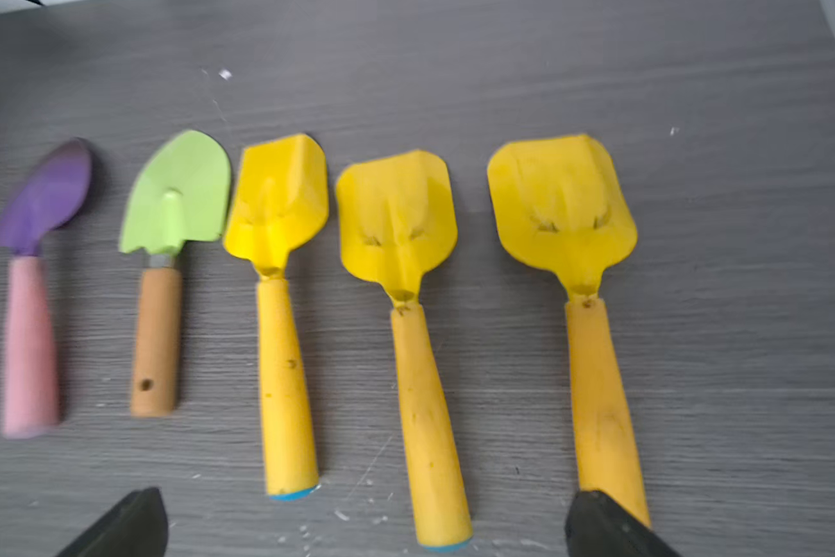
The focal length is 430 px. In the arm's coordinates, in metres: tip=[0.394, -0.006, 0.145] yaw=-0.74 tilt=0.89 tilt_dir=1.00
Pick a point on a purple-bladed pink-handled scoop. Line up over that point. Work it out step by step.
Purple-bladed pink-handled scoop: at (31, 289)
Spot straight below the gripper: (433, 489)
Gap right in the picture ≈ -0.247 m
Gap up in the picture ≈ 0.101 m
Picture right, in the arm's axes = (cos(yaw), sin(yaw)) = (cos(-0.74), sin(-0.74)) = (0.738, -0.674)
Picture up, in the arm's axes = (-sin(yaw), cos(yaw)) = (0.674, 0.738)
Move = gap right × picture right + gap up × picture up = -0.247 × (0.738, -0.674) + 0.101 × (0.674, 0.738) = (-0.114, 0.241) m
Target = tip + move = (0.394, -0.006) + (-0.114, 0.241) = (0.280, 0.235) m
Distance to move = √((-0.114)² + 0.241²) = 0.267 m
Lined up already (within 0.02 m)? 0.267 ≥ 0.02, so no
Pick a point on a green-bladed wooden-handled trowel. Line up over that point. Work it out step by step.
Green-bladed wooden-handled trowel: at (163, 249)
Spot straight below the gripper: (433, 489)
Gap right in the picture ≈ -0.167 m
Gap up in the picture ≈ 0.127 m
Picture right, in the arm's axes = (cos(yaw), sin(yaw)) = (cos(-0.74), sin(-0.74)) = (0.738, -0.674)
Picture up, in the arm's axes = (-sin(yaw), cos(yaw)) = (0.674, 0.738)
Move = gap right × picture right + gap up × picture up = -0.167 × (0.738, -0.674) + 0.127 × (0.674, 0.738) = (-0.038, 0.206) m
Target = tip + move = (0.394, -0.006) + (-0.038, 0.206) = (0.356, 0.200) m
Distance to move = √((-0.038)² + 0.206²) = 0.209 m
Lined up already (within 0.02 m)? 0.209 ≥ 0.02, so no
